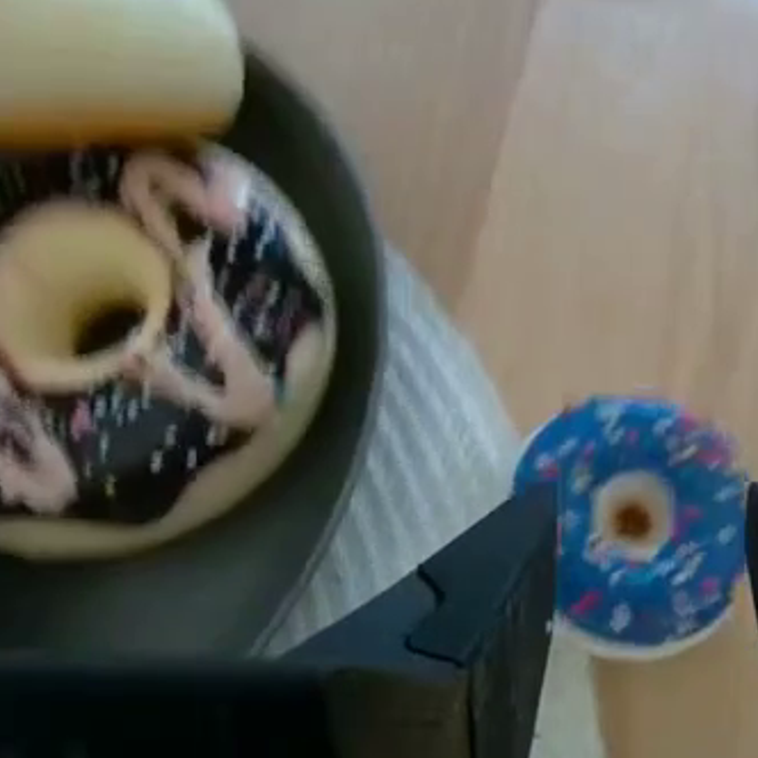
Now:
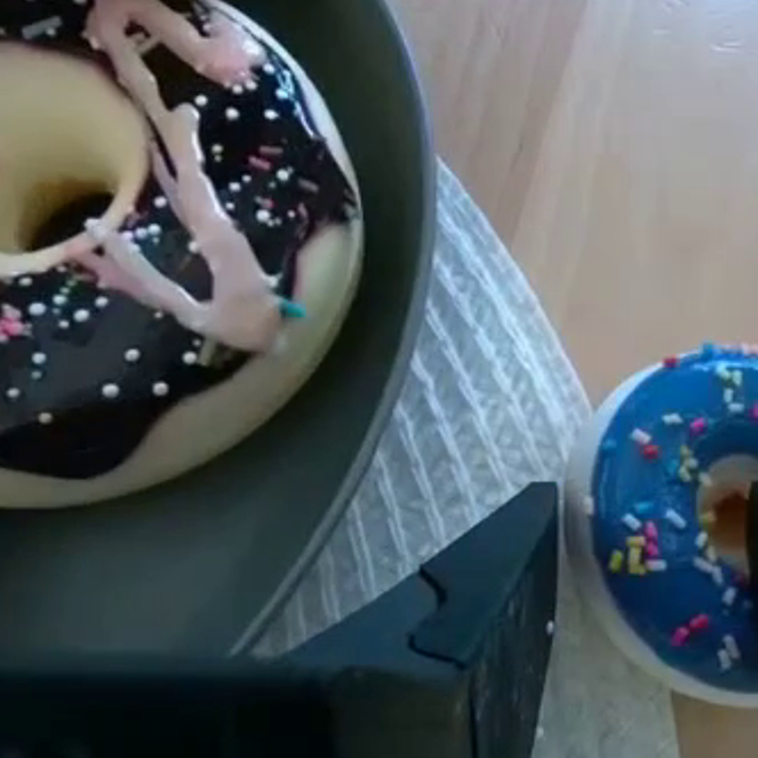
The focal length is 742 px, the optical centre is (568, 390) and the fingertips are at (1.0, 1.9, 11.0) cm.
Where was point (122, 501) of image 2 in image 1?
[162, 547]
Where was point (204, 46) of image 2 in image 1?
[208, 196]
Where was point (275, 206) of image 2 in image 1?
[267, 321]
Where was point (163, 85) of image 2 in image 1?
[180, 228]
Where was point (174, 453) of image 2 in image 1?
[201, 508]
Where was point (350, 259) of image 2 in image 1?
[326, 352]
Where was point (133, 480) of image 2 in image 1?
[171, 530]
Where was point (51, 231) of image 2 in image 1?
[95, 337]
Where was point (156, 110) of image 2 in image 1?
[175, 250]
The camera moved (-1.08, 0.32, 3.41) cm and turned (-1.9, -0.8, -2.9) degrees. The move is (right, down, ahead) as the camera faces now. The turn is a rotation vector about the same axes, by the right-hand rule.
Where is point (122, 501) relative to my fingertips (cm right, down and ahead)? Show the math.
Match in image 1: (162, 547)
Lens distortion: small
Without the rotation = (162, 547) rotated by (1.9, 0.8, 2.9) degrees = (171, 500)
Parallax in x = 171 − 122 = 49 px
Pixels from centre = 171 − 568 = -397 px
Depth = (focal length × move right − pixels from centre × move ahead) ÷ parallax = (742 × (-1.08) − (-397) × 3.41) ÷ 49 = (-801.36 − (-1353.77)) ÷ 49 = 552.41 ÷ 49 = 11.3 cm
Right of the camera = (x − centre x) × depth ÷ focal length = (122 − 568) × 11.3 ÷ 742 = -6.8 cm
Down from the camera = (y − centre y) × depth ÷ focal length = (501 − 390) × 11.3 ÷ 742 = 1.7 cm
Offset = (right, down, depth) − fingertips = (-6.8, 1.7, 11.3) − (1.0, 1.9, 11.0) = (-7.8, -0.2, 0.3) cm
Would closing now pinch that exact spot? no
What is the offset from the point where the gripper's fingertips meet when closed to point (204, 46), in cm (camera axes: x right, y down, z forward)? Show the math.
Match in image 1: (208, 196)
Lens distortion: small
Without the rotation = (208, 196) rotated by (1.9, 0.8, 2.9) degrees = (228, 153)
Parallax in y = 153 − 46 = 107 px
Pixels from centre = 153 − 390 = -237 px
Depth = (focal length × move down − pixels from centre × move ahead) ÷ parallax = (742 × 0.32 − (-237) × 3.41) ÷ 107 = (237.44 − (-808.17)) ÷ 107 = 1045.61 ÷ 107 = 9.8 cm
Right of the camera = (x − centre x) × depth ÷ focal length = (204 − 568) × 9.8 ÷ 742 = -4.8 cm
Down from the camera = (y − centre y) × depth ÷ focal length = (46 − 390) × 9.8 ÷ 742 = -4.5 cm
Offset = (right, down, depth) − fingertips = (-4.8, -4.5, 9.8) − (1.0, 1.9, 11.0) = (-5.8, -6.4, -1.2) cm
Would closing now pinch that exact spot? no
